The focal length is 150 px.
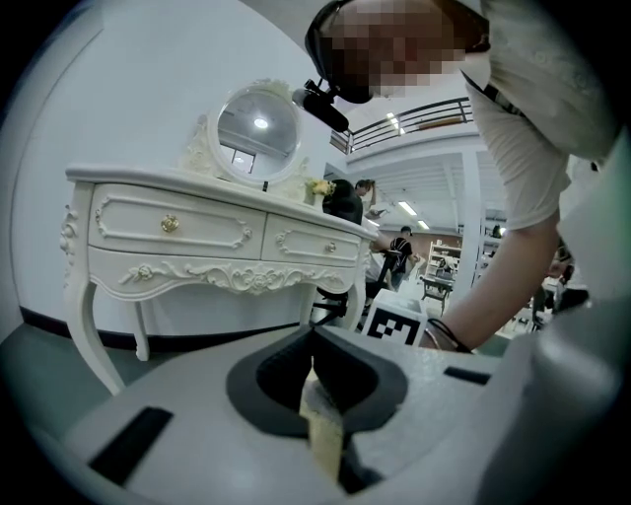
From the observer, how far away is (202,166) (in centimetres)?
50.5

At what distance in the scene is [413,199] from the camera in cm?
410.3

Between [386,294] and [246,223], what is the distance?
320mm

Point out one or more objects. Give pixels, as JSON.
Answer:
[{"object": "round mirror", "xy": [258, 129]}]

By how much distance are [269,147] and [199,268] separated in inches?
31.27

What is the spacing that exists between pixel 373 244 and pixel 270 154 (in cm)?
88.5

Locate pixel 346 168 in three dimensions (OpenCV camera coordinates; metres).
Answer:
(0.763, -2.088, 3.319)

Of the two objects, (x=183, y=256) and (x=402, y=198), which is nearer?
(x=183, y=256)

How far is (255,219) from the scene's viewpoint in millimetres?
340

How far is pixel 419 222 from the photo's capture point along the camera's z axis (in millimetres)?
5049

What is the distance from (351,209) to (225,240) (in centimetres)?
76.2

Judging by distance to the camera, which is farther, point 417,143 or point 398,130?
point 398,130

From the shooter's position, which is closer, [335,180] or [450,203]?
[335,180]

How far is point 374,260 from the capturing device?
1143mm

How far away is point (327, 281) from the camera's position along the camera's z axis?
497mm

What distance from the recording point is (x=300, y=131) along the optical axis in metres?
0.77

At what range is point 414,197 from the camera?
394.1cm

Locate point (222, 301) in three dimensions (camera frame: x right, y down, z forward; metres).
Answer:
(-0.491, 0.255, 0.690)
